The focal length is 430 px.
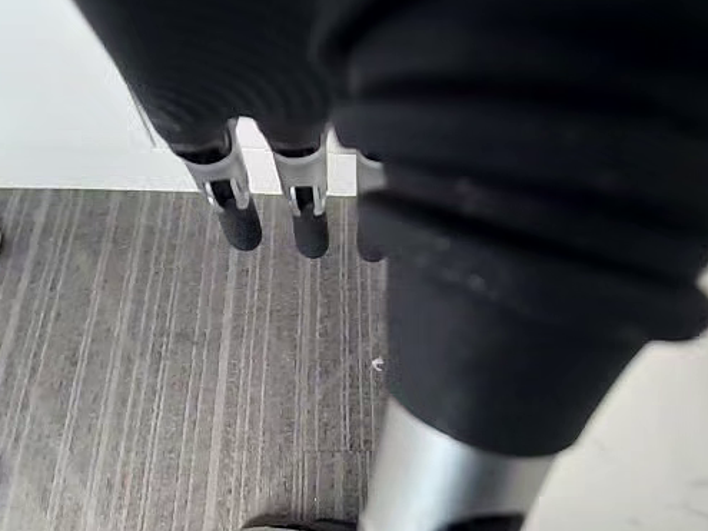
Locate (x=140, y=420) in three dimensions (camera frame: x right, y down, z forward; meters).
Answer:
(-0.296, 0.215, 0.597)

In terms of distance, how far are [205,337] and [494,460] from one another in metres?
0.648

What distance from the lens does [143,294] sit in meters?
0.681

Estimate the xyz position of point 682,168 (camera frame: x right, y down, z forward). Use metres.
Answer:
(0.039, -0.011, 0.051)

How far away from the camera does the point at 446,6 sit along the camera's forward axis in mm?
52

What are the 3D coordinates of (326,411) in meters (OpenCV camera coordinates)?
(-0.038, 0.209, 0.608)

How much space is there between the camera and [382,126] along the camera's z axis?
63 millimetres

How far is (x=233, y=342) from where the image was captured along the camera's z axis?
65.1 cm

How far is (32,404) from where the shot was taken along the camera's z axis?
0.603m

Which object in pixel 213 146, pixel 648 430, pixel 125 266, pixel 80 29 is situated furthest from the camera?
pixel 125 266

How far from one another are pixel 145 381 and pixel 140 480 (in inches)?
5.23

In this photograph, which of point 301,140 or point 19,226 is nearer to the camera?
point 301,140

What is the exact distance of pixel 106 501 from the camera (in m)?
0.551

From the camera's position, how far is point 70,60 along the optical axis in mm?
558

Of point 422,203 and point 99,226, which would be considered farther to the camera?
point 99,226

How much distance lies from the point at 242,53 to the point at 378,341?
0.597 meters

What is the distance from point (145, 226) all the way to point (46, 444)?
0.349m

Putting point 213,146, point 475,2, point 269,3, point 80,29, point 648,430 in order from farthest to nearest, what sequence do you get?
point 80,29 > point 648,430 > point 213,146 > point 269,3 > point 475,2

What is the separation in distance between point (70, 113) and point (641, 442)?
2.459 feet

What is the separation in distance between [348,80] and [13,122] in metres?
0.773

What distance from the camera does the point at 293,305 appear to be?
680 millimetres

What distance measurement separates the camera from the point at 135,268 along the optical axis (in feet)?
2.295

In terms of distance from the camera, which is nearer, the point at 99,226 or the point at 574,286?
the point at 574,286
